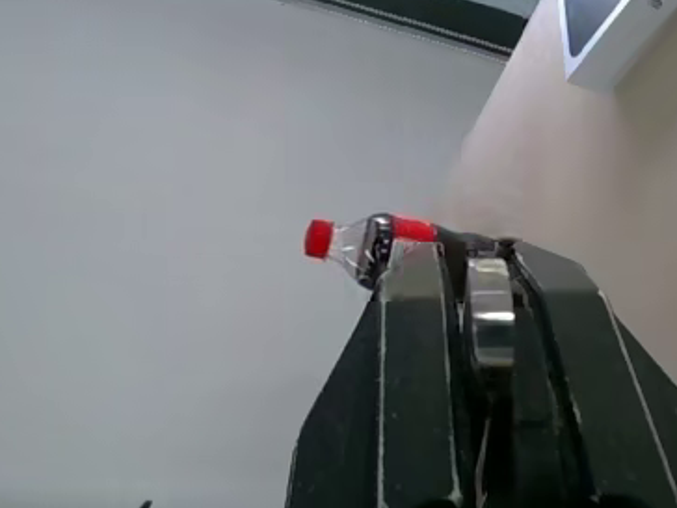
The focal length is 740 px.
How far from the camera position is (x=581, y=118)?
0.467m

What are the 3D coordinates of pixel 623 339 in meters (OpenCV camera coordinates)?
(0.028, 0.008, 0.069)

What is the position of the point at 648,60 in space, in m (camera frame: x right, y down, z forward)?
(0.179, -0.111, 0.403)

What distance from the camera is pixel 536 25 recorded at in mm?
569

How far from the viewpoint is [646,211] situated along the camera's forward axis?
0.376 metres

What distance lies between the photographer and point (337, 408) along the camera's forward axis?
0.219ft

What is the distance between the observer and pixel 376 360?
2.73 inches

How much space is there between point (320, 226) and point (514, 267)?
17.46 inches

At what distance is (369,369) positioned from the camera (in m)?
0.069

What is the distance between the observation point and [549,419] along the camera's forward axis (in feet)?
0.206

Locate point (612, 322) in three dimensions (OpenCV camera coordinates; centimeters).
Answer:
(2.7, 0.7, 7.1)

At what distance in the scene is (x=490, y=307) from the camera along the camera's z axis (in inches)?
2.75

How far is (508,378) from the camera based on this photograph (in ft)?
0.214
